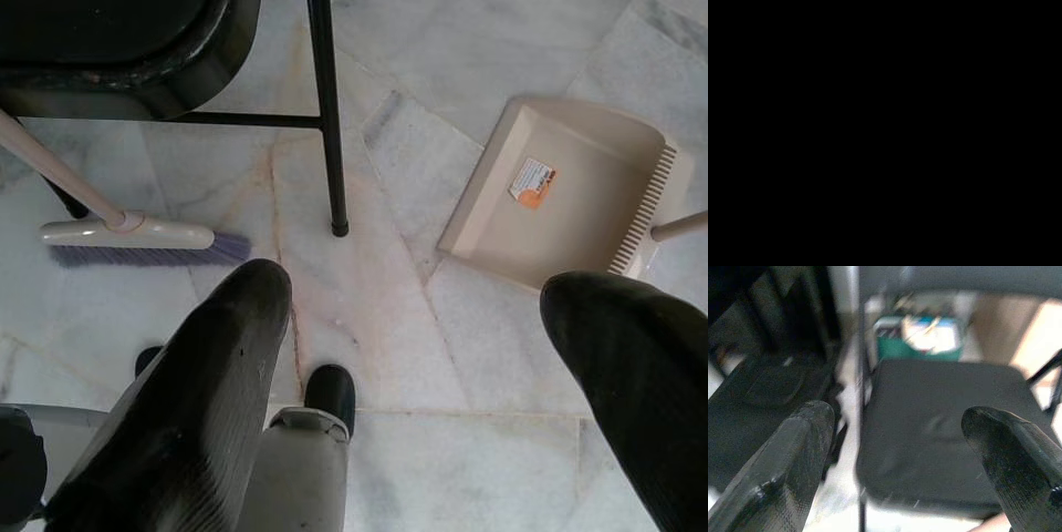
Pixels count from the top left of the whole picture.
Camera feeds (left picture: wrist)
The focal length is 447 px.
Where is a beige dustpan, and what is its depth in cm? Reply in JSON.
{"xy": [565, 188], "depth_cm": 63.3}
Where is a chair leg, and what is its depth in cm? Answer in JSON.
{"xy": [329, 123], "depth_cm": 48.6}
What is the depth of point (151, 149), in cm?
70.0
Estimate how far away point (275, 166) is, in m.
0.68
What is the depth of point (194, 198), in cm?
68.8
